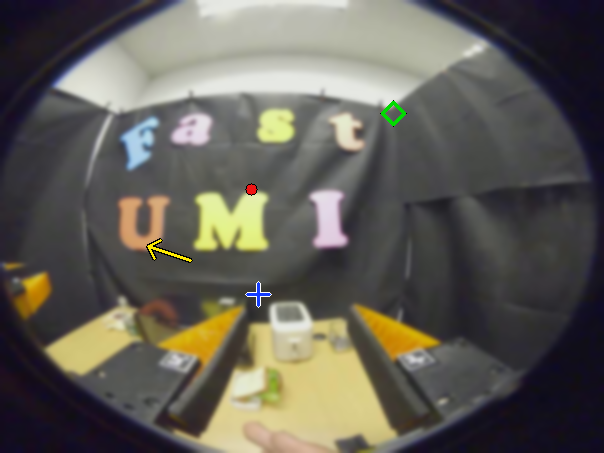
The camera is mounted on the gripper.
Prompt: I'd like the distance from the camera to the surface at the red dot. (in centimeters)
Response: About 91.1 cm from the camera.

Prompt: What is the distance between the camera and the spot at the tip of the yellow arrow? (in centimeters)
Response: About 76.7 cm from the camera.

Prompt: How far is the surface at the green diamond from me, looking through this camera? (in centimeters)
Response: Its depth is about 99.4 cm.

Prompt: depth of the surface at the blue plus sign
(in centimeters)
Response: 85.8 cm.

